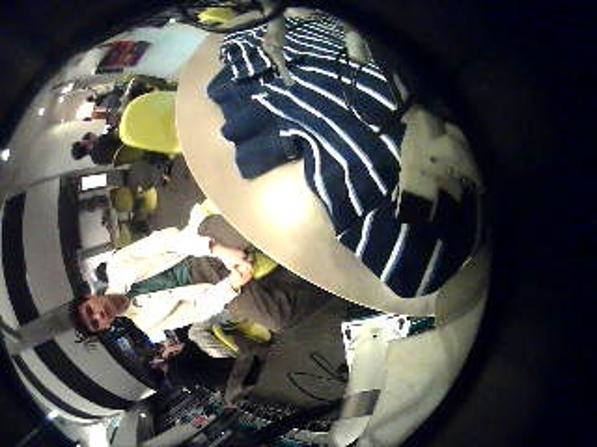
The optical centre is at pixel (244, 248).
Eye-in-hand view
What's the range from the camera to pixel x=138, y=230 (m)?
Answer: 2.816
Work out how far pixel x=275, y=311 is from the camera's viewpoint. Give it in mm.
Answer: 519
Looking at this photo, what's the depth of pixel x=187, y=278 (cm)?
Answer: 64.3
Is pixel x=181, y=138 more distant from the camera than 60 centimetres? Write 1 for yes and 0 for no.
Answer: 0
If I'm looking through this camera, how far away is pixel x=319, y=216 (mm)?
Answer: 149
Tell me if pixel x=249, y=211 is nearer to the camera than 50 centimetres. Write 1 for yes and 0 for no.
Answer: 1
